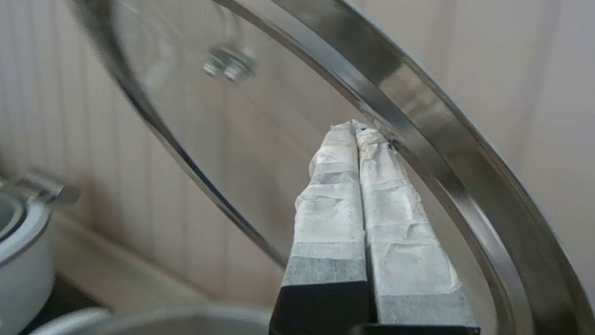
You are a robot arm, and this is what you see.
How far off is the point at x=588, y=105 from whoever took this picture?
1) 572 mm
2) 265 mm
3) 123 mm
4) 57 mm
2) 265 mm
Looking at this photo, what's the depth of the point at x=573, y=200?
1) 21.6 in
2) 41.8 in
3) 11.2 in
3) 11.2 in
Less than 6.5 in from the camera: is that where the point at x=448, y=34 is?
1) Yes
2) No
2) No
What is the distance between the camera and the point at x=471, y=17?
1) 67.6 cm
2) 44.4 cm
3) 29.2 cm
3) 29.2 cm
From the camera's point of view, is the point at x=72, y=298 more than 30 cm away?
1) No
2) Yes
2) Yes
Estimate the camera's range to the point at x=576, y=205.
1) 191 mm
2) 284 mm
2) 284 mm
